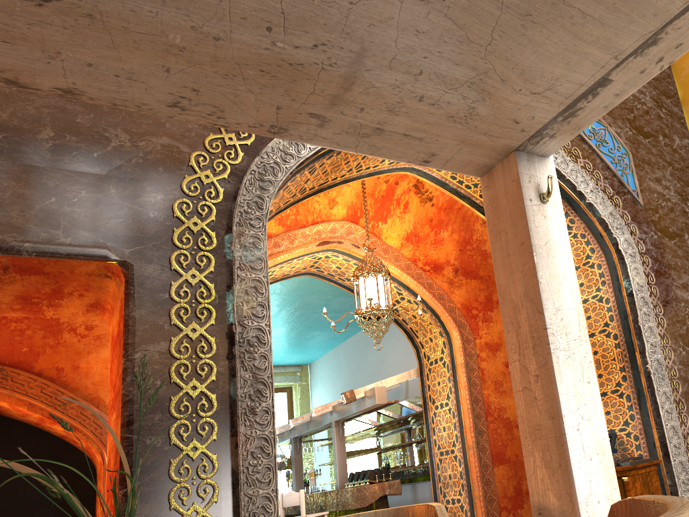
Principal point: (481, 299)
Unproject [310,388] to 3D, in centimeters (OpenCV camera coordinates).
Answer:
(-443, 229, 1487)

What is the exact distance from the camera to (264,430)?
3.38 metres

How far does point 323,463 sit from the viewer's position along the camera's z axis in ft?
45.6

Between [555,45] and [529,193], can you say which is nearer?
[555,45]

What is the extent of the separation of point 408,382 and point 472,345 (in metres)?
2.62

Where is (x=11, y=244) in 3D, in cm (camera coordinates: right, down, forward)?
(-250, -29, 303)

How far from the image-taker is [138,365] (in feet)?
10.5

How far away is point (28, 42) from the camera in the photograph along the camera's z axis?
1.43 metres

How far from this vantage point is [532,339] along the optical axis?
2.17 meters

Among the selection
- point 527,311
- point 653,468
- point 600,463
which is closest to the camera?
point 600,463

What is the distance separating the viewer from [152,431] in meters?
3.14

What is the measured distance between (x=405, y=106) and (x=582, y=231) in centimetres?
442

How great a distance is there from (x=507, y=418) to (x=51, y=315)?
593 cm

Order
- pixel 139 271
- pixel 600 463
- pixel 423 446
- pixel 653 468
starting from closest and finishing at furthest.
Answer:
pixel 600 463 < pixel 139 271 < pixel 653 468 < pixel 423 446

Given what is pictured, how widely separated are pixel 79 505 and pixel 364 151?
1424 millimetres

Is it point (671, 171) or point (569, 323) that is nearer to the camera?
point (569, 323)

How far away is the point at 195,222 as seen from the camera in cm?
362

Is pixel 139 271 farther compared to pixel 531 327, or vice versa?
pixel 139 271

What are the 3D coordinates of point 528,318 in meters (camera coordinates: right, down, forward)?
(0.18, 0.07, 2.20)

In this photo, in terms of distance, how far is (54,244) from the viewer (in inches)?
124

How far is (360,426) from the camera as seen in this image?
39.9ft

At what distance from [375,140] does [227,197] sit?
2134 mm

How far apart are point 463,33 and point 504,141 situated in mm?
547
